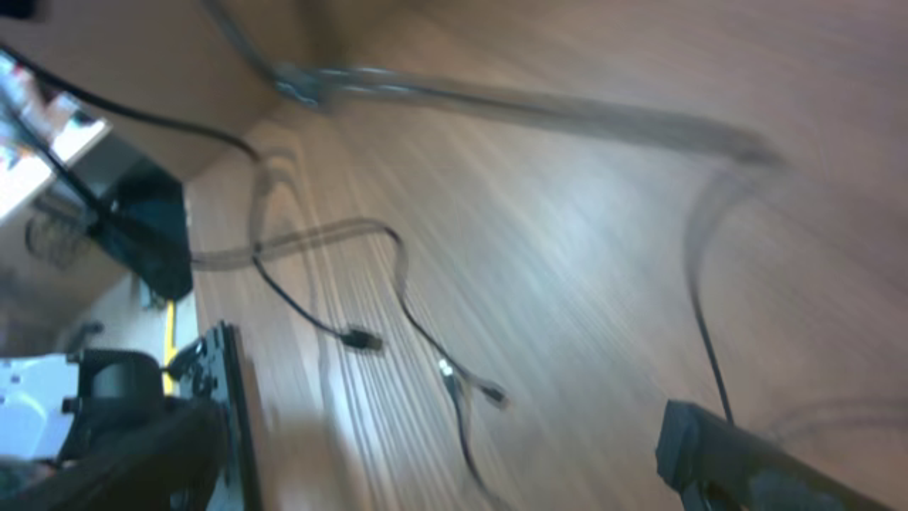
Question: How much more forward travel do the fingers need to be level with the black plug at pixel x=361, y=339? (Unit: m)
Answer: 0.319 metres.

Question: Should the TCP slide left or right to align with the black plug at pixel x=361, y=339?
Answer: Left.

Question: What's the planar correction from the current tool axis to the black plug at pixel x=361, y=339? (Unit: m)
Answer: Left 0.092 metres and down 0.204 metres.

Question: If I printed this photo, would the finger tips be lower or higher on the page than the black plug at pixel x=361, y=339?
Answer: Lower.

